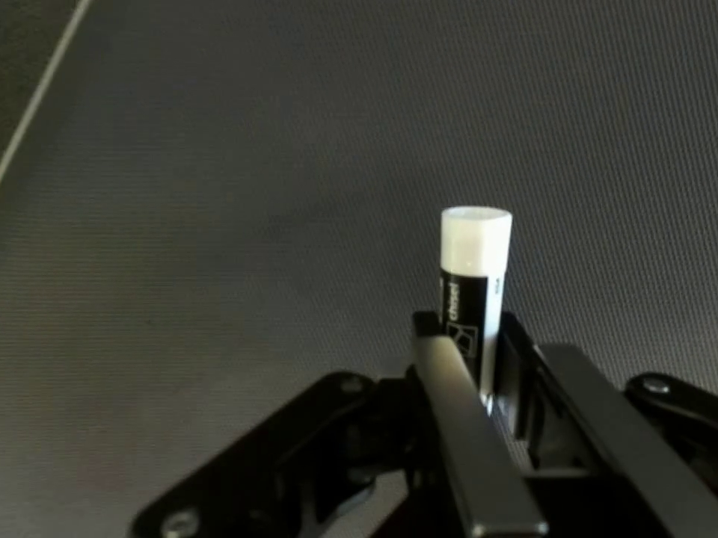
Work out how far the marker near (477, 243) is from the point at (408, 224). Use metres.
0.051 metres
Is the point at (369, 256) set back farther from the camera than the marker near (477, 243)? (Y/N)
Y
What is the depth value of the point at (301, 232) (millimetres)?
190 millimetres
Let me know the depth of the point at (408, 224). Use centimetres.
18.6 centimetres
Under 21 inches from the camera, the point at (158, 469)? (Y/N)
Y
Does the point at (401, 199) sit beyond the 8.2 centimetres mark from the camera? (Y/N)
Y
